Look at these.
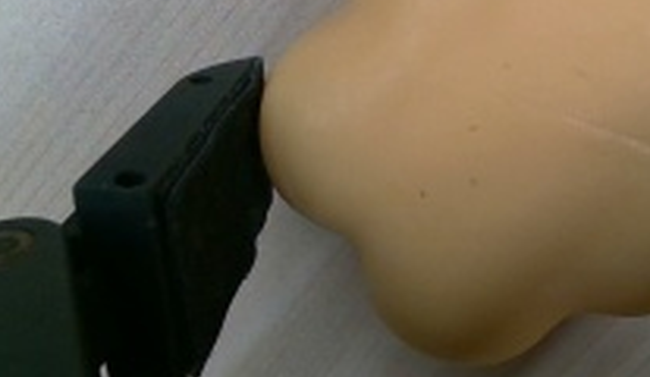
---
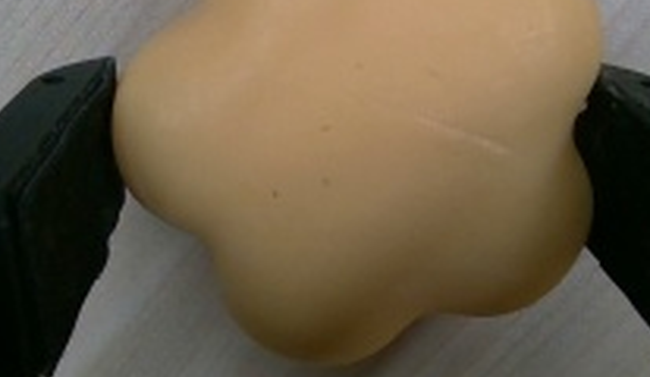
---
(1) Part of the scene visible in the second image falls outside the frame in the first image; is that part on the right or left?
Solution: right
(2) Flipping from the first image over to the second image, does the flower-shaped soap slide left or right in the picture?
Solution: left
